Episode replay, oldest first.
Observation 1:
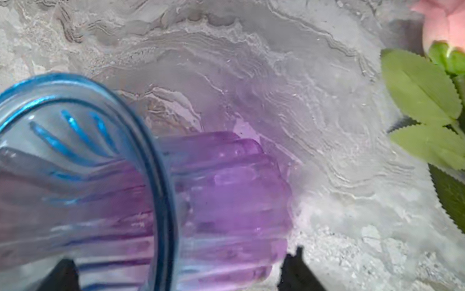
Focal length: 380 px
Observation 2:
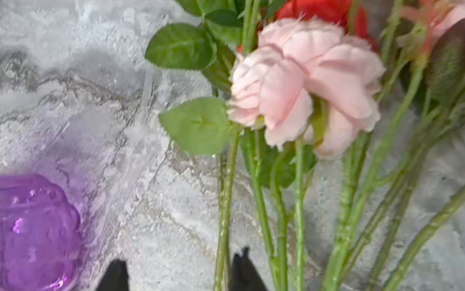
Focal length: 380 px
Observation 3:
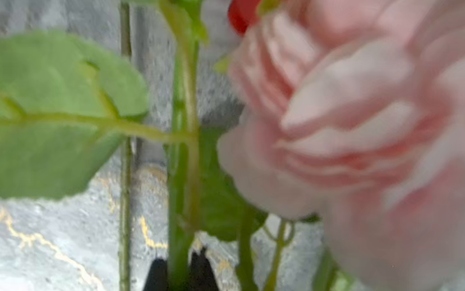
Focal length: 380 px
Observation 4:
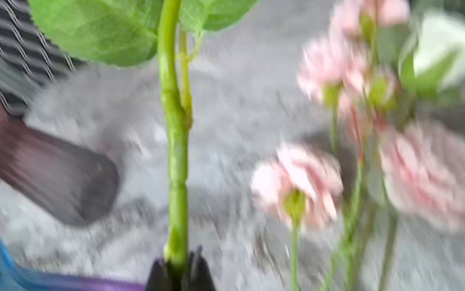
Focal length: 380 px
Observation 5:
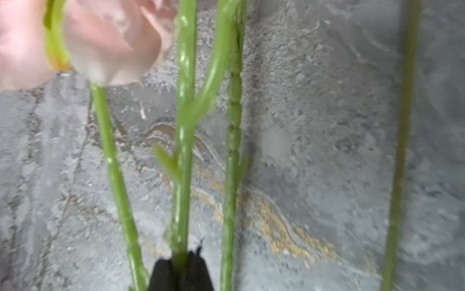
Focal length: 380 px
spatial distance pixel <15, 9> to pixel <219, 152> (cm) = 10.0
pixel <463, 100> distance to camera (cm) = 14.1
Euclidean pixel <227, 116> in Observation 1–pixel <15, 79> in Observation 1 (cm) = 26.7
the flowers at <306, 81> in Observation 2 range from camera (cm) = 18.9
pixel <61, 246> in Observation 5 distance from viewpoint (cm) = 20.7
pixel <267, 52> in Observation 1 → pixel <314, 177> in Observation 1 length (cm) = 10.5
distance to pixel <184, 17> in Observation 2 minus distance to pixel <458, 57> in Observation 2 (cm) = 10.0
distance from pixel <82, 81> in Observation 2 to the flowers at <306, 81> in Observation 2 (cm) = 21.1
